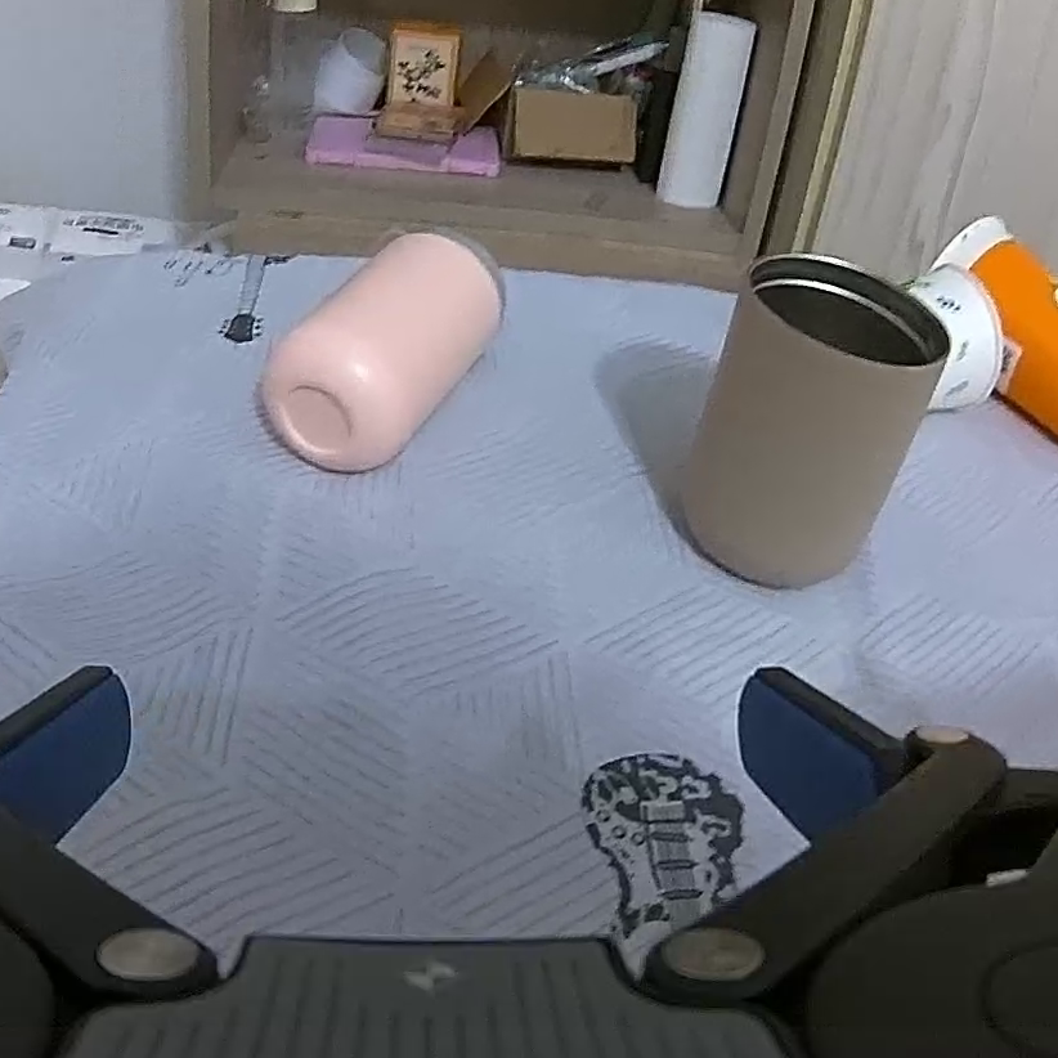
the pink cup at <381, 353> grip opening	60 millimetres.
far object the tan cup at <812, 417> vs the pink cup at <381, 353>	The pink cup.
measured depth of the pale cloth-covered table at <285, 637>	298 millimetres.
